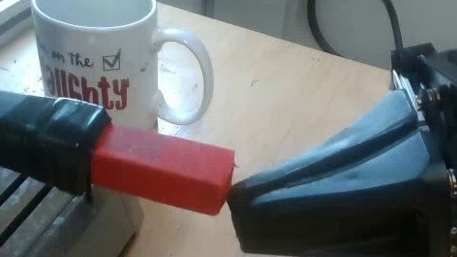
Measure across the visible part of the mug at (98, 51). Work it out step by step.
True size ≈ 11.2 cm
Opposite edges: (38, 51), (207, 51)
Size in the image = 207 − 38 = 169 px
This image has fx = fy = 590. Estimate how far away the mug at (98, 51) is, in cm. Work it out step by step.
Depth = focal length × true size ÷ size in the image = 590 × 11.2 ÷ 169 = 39.1 cm
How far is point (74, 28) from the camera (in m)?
0.369
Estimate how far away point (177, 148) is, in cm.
20.6
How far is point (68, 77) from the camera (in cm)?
39.5
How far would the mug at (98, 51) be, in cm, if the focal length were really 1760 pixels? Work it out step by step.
Depth = focal length × true size ÷ size in the image = 1760 × 11.2 ÷ 169 = 116.6 cm
